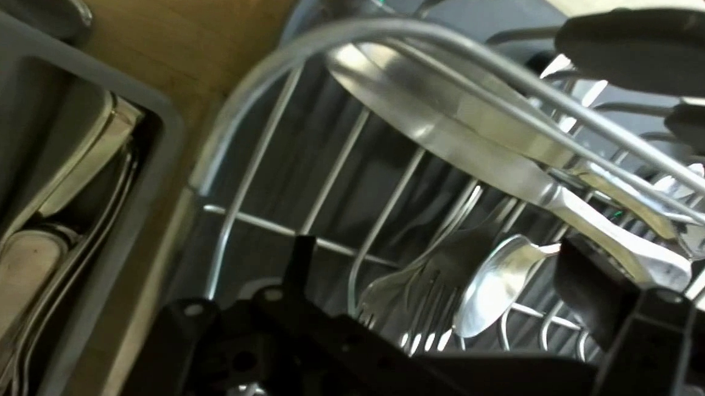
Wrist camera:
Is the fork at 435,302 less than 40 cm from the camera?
Yep
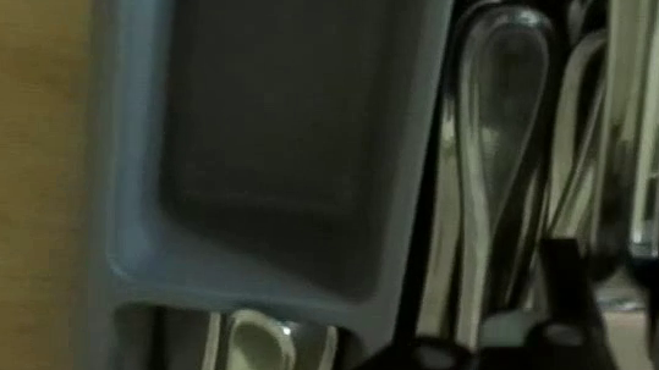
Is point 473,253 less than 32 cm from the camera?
Yep
